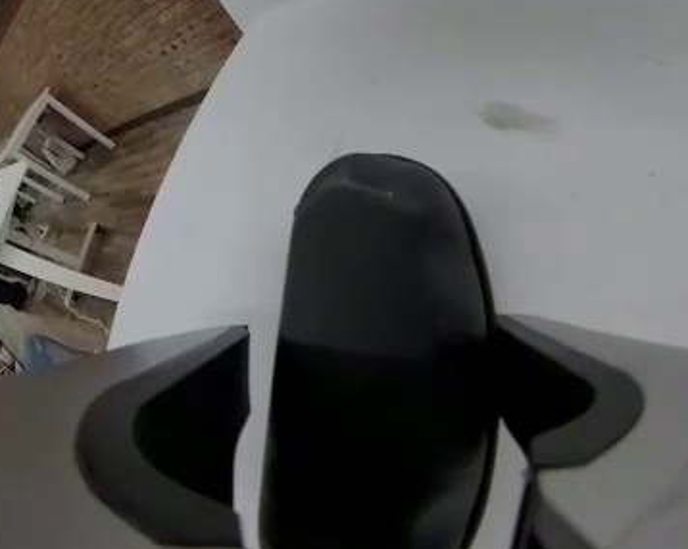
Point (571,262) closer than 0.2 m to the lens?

Yep.

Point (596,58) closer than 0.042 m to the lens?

Nope.

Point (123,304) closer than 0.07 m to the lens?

Nope.

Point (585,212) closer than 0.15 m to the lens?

Yep.

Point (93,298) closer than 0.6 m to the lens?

Nope.

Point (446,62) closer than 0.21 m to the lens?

Yep.

